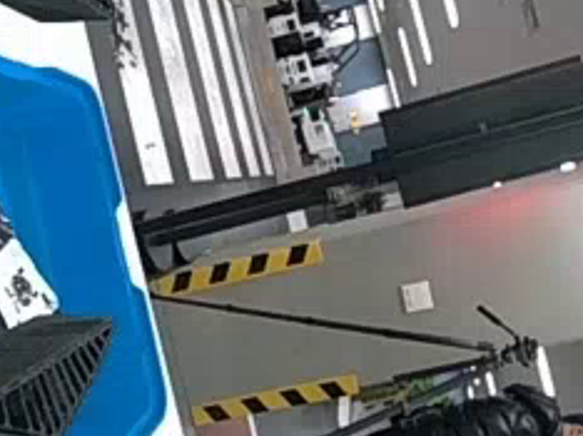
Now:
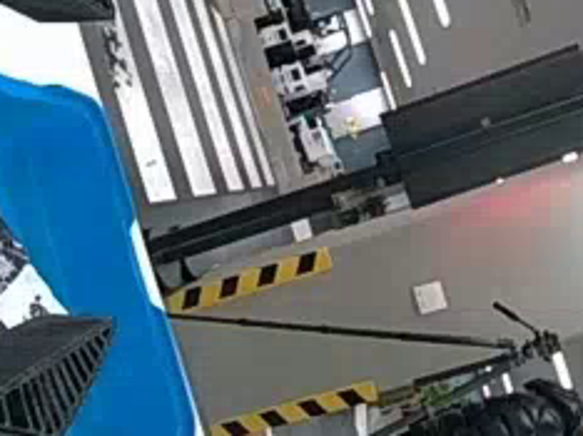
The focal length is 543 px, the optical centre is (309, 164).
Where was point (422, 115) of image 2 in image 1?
[421, 116]
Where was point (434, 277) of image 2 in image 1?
[423, 277]
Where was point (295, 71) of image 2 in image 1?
[301, 62]
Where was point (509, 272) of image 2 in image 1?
[497, 277]
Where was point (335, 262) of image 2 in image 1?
[325, 256]
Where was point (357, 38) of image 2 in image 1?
[365, 33]
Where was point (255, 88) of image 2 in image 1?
[260, 77]
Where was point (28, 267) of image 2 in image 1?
[13, 241]
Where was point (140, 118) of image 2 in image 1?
[142, 100]
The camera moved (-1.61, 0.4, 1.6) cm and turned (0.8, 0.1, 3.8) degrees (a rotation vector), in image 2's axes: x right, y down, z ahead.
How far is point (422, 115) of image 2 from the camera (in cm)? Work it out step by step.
Same point in image 1: (421, 116)
Lens distortion: small
Without the rotation = (421, 116) rotated by (-0.8, -0.1, -3.8) degrees = (417, 116)
Disparity in x = 417 - 422 = -5 px, too small to triangulate
Depth by eye ≈ 180.3 cm
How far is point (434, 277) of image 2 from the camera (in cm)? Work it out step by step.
Same point in image 1: (423, 277)
Lens distortion: small
Without the rotation = (423, 277) rotated by (-0.8, -0.1, -3.8) degrees = (430, 277)
Disparity in x = 430 - 434 = -4 px, too small to triangulate
Depth by eye ≈ 244.2 cm
